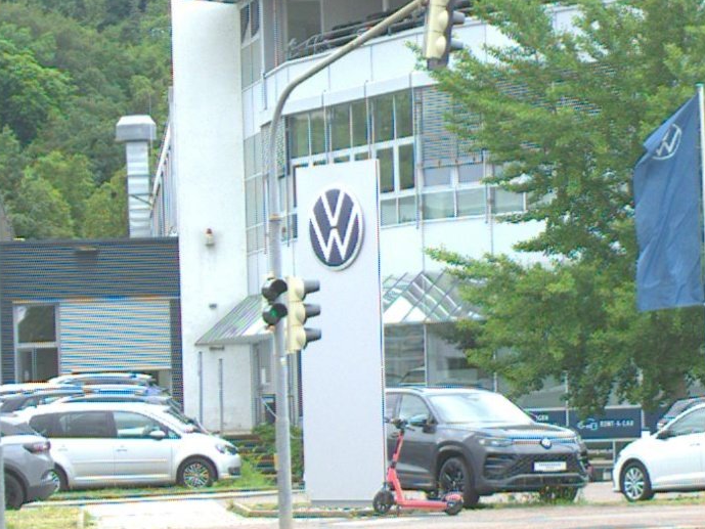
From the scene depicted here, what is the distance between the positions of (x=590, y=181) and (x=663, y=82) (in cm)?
255

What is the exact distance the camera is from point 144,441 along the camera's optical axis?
62432 millimetres

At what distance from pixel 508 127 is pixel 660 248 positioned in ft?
17.0

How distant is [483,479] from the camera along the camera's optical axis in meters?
46.7

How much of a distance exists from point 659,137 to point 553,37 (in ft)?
21.1

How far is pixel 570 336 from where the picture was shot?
68942 millimetres

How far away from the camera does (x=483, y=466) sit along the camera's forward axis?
153 ft

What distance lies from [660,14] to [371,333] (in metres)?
23.4

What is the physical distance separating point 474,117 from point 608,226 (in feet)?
12.1

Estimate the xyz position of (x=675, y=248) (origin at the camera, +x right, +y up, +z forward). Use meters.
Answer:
(5.98, 0.29, 65.26)

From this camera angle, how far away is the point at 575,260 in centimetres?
8017

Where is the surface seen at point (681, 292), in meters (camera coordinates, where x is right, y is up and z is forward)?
(6.09, -0.52, 65.18)

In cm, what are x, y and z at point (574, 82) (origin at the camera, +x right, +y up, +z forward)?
(436, 355, 6930)

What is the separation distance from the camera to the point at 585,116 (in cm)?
6818

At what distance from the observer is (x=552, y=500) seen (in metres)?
46.2

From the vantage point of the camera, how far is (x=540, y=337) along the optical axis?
7103cm

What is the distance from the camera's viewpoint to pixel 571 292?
68253 millimetres
